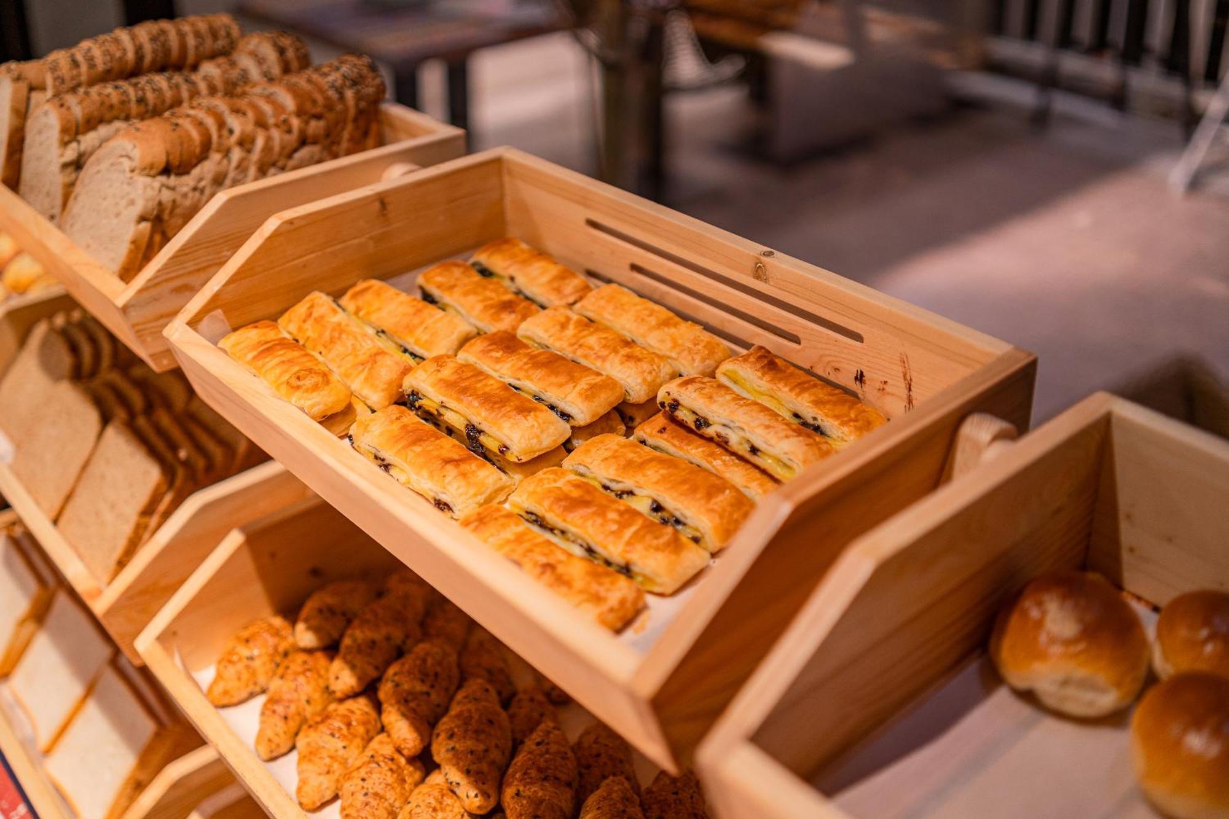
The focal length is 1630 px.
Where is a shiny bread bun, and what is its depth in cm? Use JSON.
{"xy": [1071, 644], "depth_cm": 84.5}
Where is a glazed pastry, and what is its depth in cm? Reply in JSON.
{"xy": [606, 530], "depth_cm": 92.6}
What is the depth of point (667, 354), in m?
1.070
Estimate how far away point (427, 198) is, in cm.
117.4
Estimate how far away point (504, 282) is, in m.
1.174
